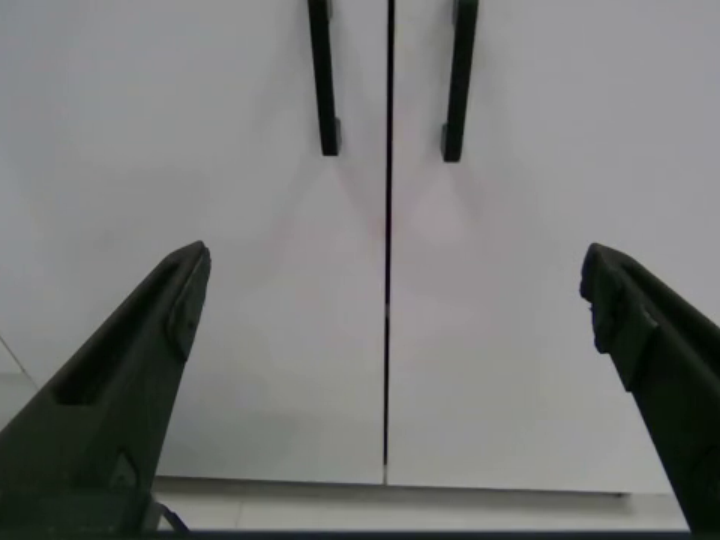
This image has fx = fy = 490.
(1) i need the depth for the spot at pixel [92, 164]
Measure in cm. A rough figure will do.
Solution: 34 centimetres.
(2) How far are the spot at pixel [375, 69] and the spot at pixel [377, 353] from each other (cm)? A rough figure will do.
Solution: 25 centimetres.
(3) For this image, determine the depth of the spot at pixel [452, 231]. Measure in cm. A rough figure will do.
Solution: 35 centimetres.
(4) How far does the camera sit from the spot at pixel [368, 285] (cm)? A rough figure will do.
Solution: 39 centimetres.
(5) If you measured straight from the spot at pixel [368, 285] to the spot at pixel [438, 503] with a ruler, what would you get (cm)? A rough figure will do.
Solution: 39 centimetres.
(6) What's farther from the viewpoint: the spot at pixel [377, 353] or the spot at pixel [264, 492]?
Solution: The spot at pixel [264, 492].
